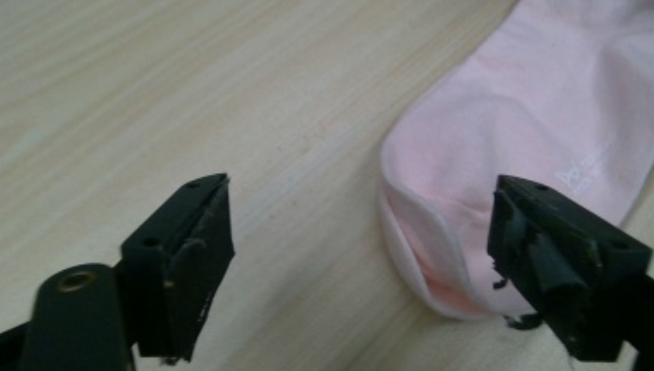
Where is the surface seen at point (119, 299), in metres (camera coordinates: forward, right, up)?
(0.062, -0.035, -0.019)

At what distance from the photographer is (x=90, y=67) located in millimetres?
171

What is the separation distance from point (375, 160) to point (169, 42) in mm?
117

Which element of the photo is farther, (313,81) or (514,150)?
(313,81)

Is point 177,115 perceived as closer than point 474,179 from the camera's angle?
No

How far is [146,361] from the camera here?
9.9 centimetres

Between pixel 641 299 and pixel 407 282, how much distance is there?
0.229ft

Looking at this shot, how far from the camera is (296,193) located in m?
0.141

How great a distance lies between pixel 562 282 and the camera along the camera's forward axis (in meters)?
0.069

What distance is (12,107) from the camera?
0.162 m

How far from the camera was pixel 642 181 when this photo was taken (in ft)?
0.458

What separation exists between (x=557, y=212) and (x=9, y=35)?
0.244m

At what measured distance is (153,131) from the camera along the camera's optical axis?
0.155 meters

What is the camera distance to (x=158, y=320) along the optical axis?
67mm

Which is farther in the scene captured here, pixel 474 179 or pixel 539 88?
pixel 539 88

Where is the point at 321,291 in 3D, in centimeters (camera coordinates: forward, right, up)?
(12.6, -0.2, -3.5)

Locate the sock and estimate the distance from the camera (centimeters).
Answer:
(520, 145), 13.5 centimeters

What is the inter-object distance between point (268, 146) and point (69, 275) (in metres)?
0.093
